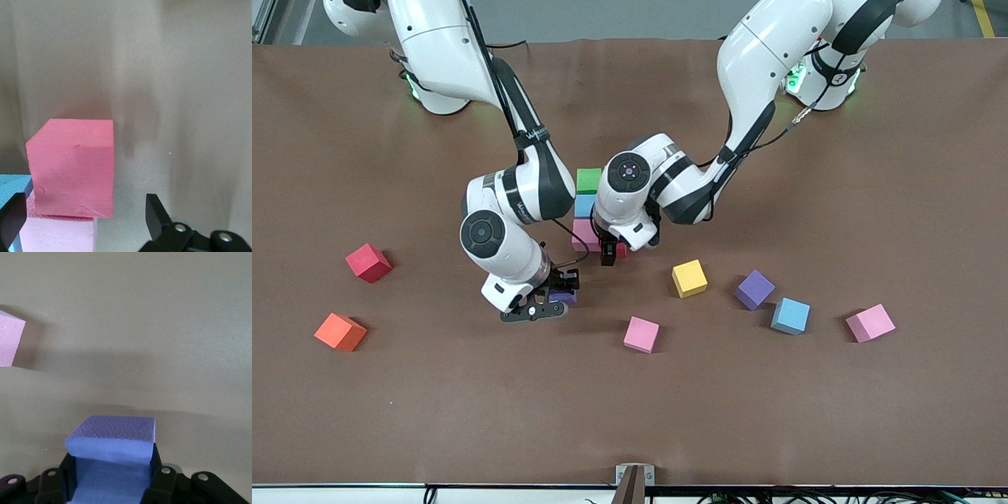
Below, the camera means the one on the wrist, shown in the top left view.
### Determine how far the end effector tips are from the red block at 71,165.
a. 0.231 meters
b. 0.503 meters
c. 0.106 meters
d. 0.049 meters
d

